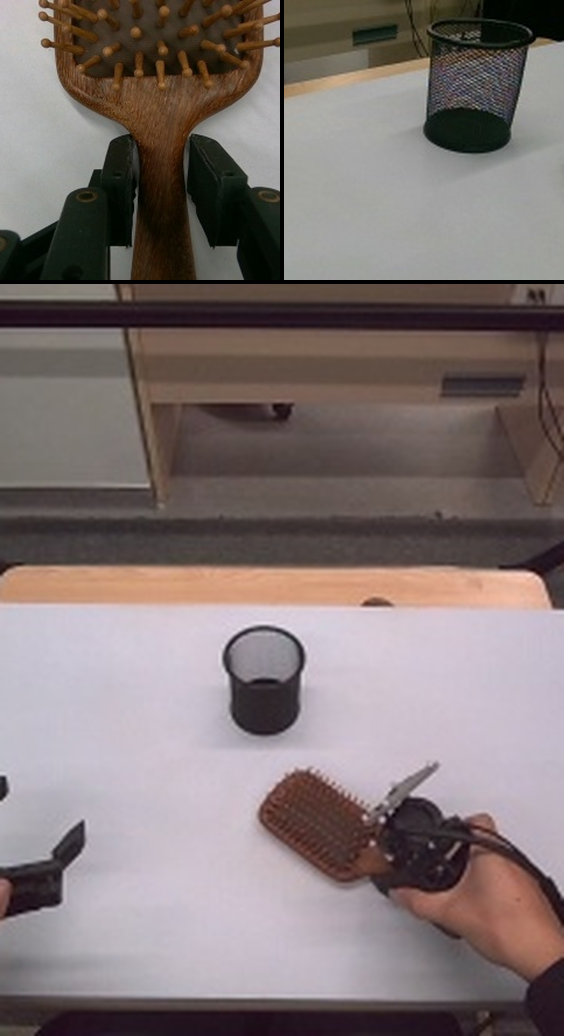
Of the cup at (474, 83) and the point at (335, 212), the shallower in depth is the point at (335, 212).
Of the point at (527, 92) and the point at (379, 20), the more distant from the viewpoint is the point at (379, 20).
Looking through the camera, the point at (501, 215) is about 27.8cm away.
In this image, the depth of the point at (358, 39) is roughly 159.8cm.
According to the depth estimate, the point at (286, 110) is 41.4cm from the camera.
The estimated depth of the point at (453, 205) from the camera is 28.4cm.
